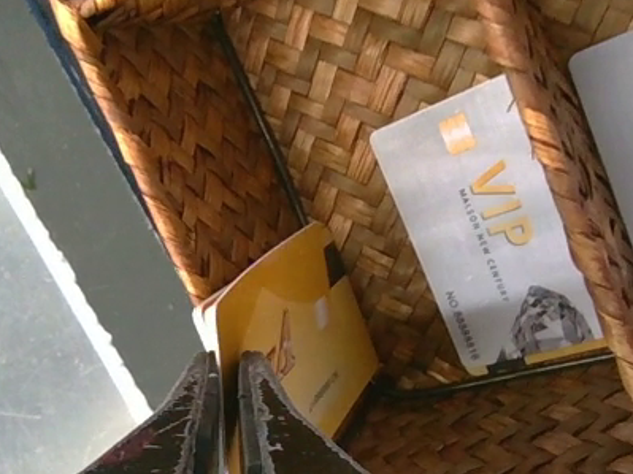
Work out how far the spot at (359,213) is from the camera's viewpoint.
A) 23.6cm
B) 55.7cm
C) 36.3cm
A
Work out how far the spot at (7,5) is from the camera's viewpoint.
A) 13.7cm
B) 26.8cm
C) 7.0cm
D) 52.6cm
B
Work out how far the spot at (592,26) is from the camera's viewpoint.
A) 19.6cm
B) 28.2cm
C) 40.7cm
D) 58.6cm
A
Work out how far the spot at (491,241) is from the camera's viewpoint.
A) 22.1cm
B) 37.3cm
A
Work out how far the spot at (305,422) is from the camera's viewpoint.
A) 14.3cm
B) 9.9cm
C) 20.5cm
B
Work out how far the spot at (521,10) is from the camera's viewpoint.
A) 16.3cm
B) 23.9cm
A
